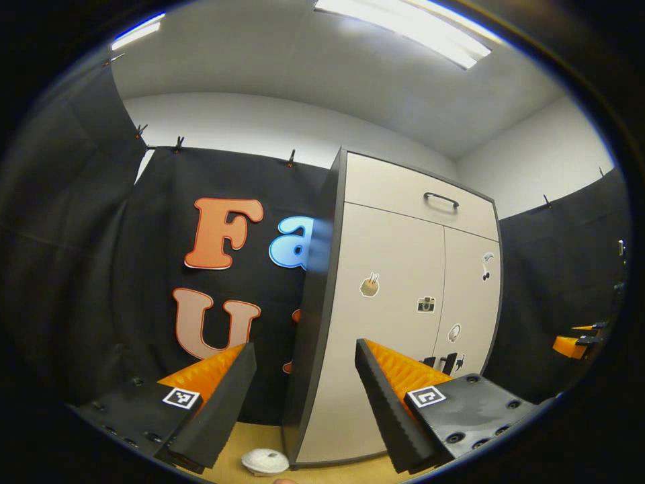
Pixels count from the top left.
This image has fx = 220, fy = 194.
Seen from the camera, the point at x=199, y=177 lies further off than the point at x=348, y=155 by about 28.9 cm.
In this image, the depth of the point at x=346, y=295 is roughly 38.6 cm.
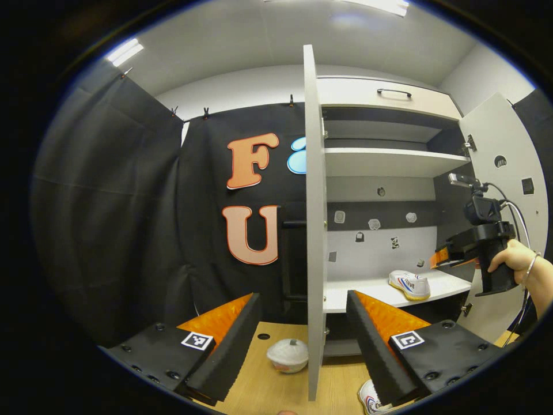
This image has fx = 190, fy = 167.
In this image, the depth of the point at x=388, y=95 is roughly 37.7 cm.
